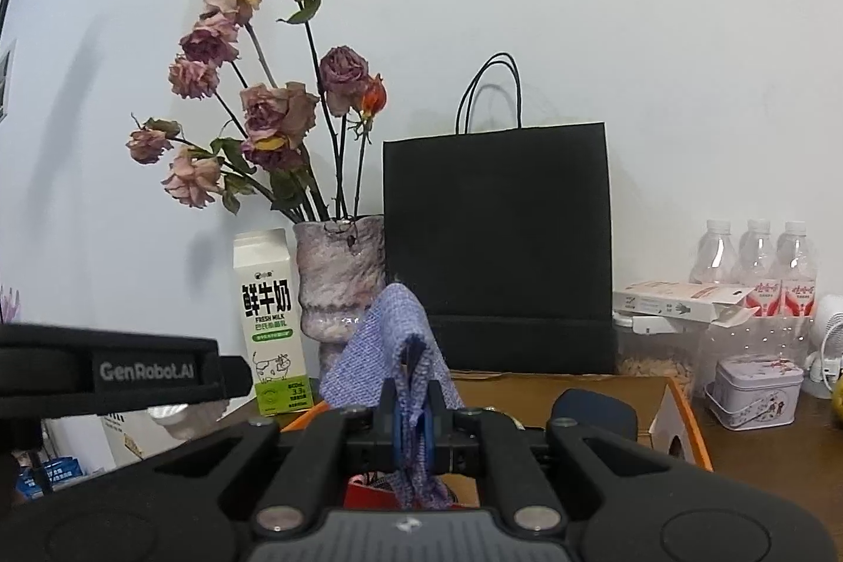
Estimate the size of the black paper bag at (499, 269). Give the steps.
Real span ≈ 25.8 cm
Opposite edges: (493, 132), (504, 370)
Span in pixels = √((504 - 493)² + (370 - 132)²) = 238 px
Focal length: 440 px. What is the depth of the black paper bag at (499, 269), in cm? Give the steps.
Depth = focal length × real span / span in pixels = 440 × 25.8 / 238 = 47.7 cm
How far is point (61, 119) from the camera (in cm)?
87.9
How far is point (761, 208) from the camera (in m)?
0.430
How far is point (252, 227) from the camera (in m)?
0.694
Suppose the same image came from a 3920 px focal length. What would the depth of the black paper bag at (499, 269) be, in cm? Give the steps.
Depth = focal length × real span / span in pixels = 3920 × 25.8 / 238 = 424.9 cm
